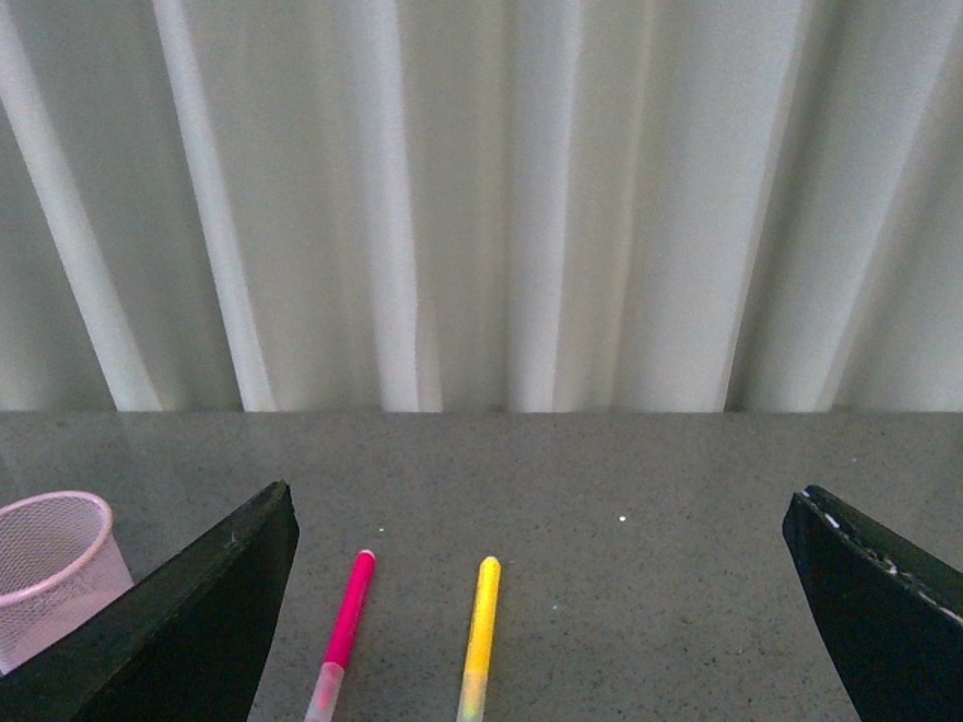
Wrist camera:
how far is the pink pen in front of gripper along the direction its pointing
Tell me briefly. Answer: Approximately 199 mm.
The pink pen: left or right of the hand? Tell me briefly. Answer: Going by the photo, left.
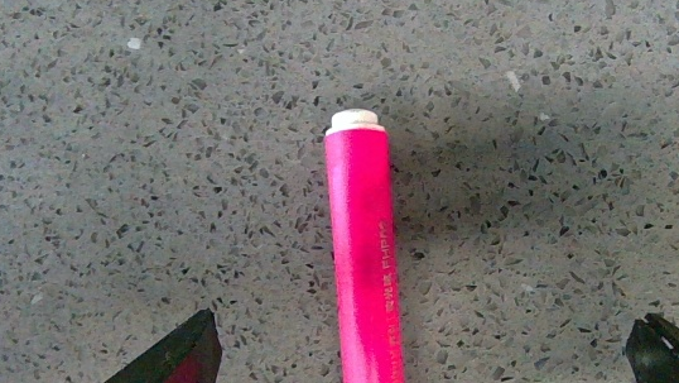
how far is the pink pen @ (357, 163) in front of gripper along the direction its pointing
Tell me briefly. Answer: Approximately 37 mm.
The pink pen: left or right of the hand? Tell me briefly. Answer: Going by the photo, left.
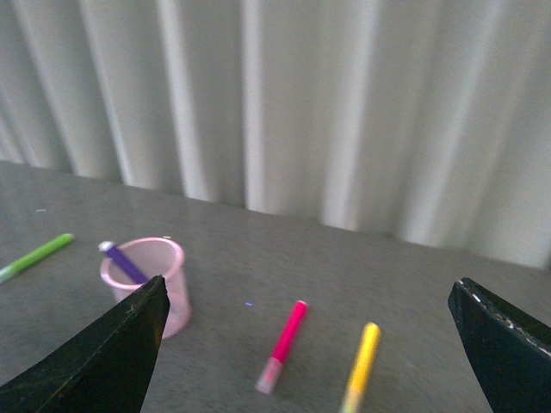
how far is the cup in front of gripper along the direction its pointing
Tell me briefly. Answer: Approximately 264 mm.
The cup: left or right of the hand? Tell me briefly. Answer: Going by the photo, left.
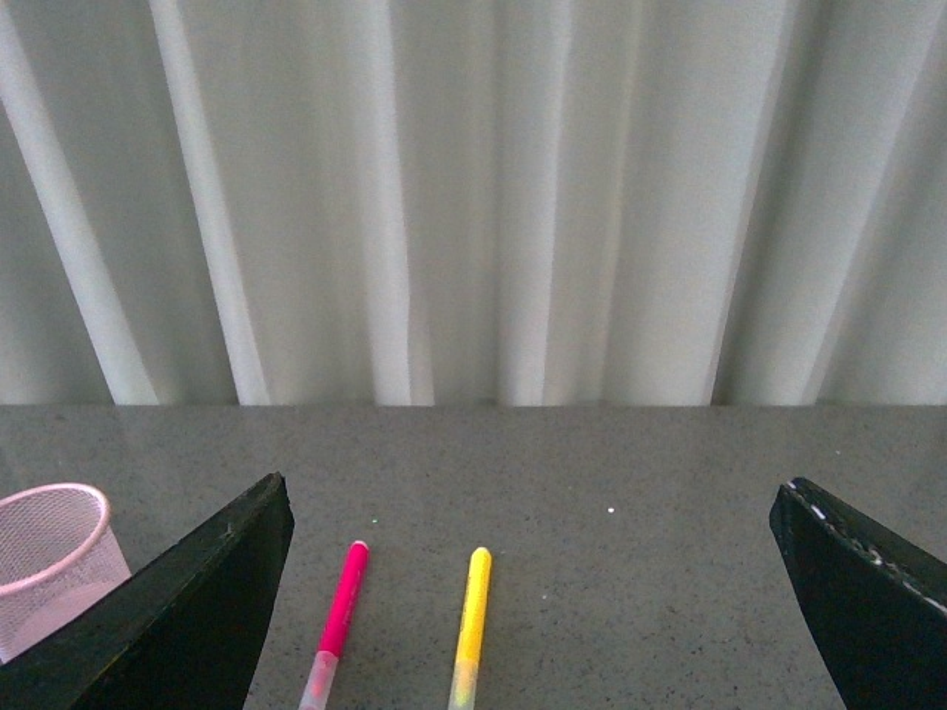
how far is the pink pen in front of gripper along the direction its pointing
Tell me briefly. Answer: Approximately 210 mm.
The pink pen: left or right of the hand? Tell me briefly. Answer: Going by the photo, left.
